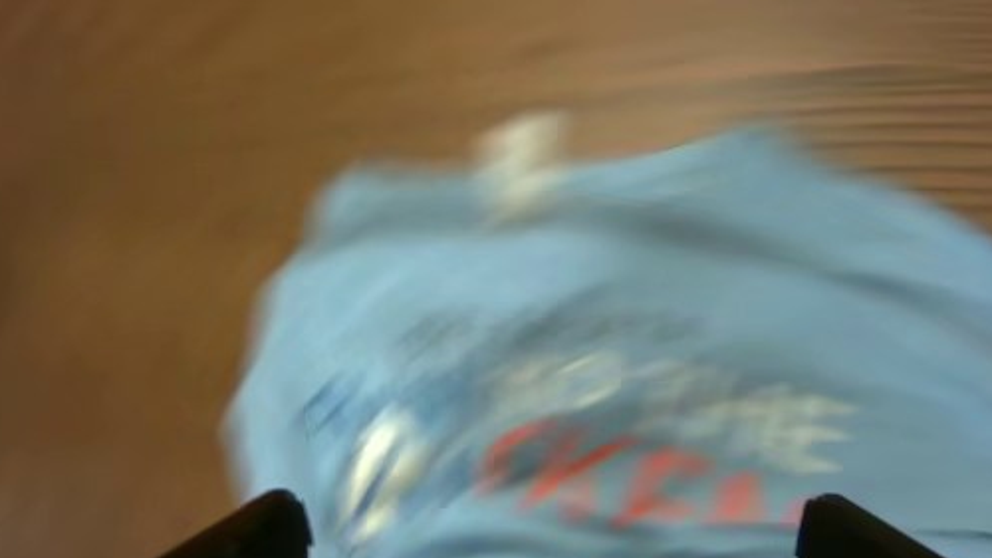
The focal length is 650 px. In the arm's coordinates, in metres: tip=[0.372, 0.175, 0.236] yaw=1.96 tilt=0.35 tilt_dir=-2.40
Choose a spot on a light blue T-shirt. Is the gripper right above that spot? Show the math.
Light blue T-shirt: pixel (560, 396)
Going straight down, the gripper lands at: (611, 311)
Error right in the image ≈ -0.026 m
Error up in the image ≈ -0.045 m
Image right, in the arm's axes = (cos(yaw), sin(yaw)) = (cos(1.96), sin(1.96)) = (-0.379, 0.925)
Image up, in the arm's axes = (-sin(yaw), cos(yaw)) = (-0.925, -0.379)
Move = error right × image right + error up × image up = -0.026 × (-0.379, 0.925) + (-0.045) × (-0.925, -0.379) = (0.051, -0.007) m
Goal = tip + move = (0.372, 0.175) + (0.051, -0.007) = (0.423, 0.168) m
Distance to move = √(0.051² + (-0.007)²) = 0.051 m
Lined up (within 0.02 m)? 0.051 ≥ 0.02, so no
